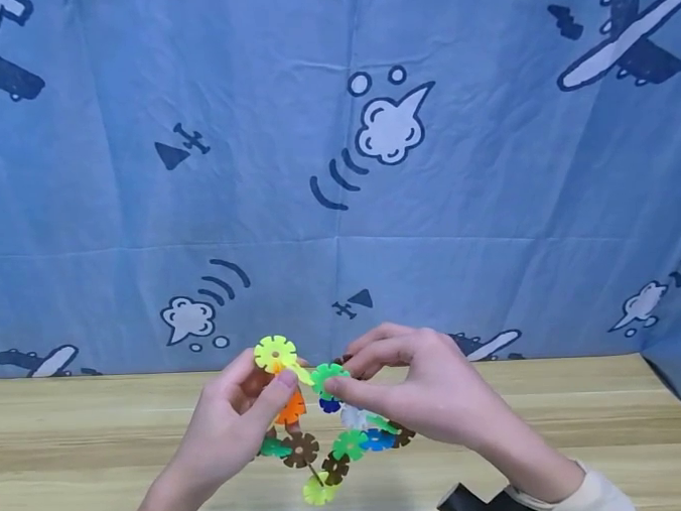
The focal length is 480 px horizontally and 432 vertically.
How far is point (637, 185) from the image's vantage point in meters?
0.593

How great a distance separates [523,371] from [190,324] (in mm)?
482

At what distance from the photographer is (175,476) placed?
317 millimetres

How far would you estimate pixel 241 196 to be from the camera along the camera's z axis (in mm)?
546

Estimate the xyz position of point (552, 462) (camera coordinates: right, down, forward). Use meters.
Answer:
(0.128, 0.139, 0.294)

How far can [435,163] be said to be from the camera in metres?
0.553

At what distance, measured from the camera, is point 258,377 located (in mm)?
382

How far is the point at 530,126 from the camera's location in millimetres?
544

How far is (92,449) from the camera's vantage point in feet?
1.843

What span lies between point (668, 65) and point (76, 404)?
2.671 ft

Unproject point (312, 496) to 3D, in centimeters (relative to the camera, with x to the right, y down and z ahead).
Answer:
(-2.3, 21.6, 37.4)

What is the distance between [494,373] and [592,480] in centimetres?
41.8

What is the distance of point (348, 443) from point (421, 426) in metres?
0.102

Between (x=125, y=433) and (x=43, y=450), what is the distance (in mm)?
97

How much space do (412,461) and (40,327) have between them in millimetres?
520

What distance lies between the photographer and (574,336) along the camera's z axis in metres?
0.718

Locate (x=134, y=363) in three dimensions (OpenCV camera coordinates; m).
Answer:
(-0.300, 0.172, 0.663)

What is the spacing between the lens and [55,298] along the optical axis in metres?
0.588
